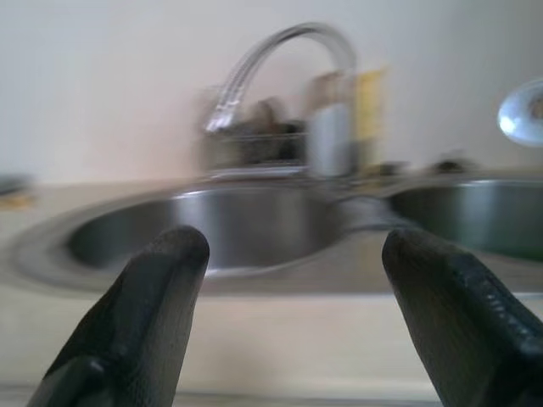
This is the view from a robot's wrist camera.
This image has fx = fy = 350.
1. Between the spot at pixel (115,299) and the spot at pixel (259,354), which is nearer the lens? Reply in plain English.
The nearer to the camera, of the spot at pixel (259,354) and the spot at pixel (115,299), is the spot at pixel (115,299).
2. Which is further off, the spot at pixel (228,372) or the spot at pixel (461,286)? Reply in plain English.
Seen from the camera, of the spot at pixel (228,372) and the spot at pixel (461,286) the further one is the spot at pixel (228,372).
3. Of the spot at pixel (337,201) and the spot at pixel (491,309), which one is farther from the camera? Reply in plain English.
Comparing the spot at pixel (491,309) with the spot at pixel (337,201), the object at greater depth is the spot at pixel (337,201).
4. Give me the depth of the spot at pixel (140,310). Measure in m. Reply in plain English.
The distance between the lens and the spot at pixel (140,310) is 0.061 m.
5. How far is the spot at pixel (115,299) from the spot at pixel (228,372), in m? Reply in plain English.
Measured point to point, the spot at pixel (115,299) and the spot at pixel (228,372) are 0.130 m apart.
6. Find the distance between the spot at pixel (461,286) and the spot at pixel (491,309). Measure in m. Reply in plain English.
A string stretched from the spot at pixel (461,286) to the spot at pixel (491,309) would measure 0.007 m.
